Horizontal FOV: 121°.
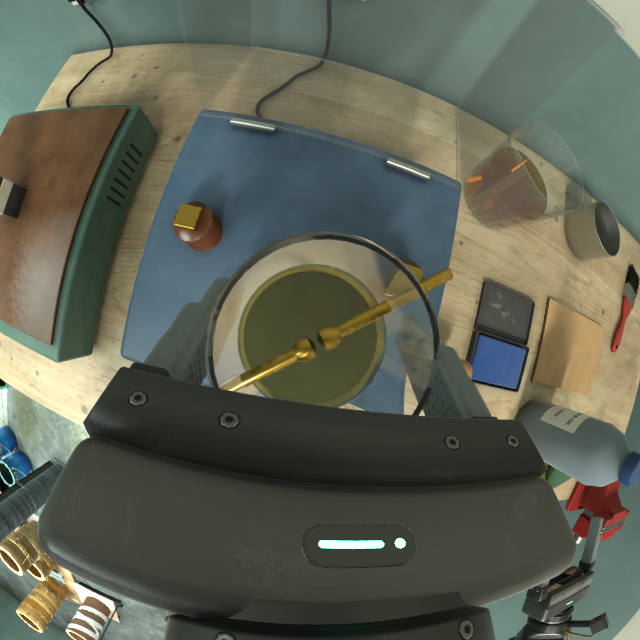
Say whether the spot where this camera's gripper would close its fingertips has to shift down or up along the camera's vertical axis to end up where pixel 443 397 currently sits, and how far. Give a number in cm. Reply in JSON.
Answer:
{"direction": "down", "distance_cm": 3.3}

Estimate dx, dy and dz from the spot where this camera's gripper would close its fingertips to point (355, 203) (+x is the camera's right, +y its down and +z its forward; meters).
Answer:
(0.028, -0.092, 0.083)

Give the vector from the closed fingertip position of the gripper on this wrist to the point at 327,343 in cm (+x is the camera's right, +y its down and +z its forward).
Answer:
(0.3, 1.5, -0.7)

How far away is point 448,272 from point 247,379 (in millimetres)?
121

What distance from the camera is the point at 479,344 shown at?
14.77 inches

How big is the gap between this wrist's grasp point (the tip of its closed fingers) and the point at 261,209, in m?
0.122

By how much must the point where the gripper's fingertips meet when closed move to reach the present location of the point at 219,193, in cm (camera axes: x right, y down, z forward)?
(-8.3, -9.9, 7.1)

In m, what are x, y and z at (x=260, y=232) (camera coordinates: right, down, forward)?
(-0.047, -0.069, 0.228)

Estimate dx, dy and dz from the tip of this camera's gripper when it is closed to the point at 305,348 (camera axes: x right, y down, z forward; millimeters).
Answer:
(-8, 18, -8)

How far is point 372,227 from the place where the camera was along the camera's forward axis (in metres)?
0.237

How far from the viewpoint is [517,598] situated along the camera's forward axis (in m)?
0.659

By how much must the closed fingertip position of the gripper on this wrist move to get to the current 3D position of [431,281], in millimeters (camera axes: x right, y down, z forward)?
(59, -17, 1)

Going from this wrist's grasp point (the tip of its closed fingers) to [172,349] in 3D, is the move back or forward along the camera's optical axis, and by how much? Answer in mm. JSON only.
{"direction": "back", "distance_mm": 64}

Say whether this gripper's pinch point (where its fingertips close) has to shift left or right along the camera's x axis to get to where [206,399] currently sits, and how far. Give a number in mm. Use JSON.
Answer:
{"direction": "left", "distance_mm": 25}

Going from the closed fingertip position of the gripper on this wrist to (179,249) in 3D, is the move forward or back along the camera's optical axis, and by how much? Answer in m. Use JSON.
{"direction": "forward", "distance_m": 0.069}

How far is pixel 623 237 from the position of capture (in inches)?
17.10

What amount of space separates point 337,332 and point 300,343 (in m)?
0.019

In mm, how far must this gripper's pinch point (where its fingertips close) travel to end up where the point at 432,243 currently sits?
146

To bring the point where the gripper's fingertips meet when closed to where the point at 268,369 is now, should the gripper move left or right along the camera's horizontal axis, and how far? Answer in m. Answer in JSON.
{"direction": "left", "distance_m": 0.026}
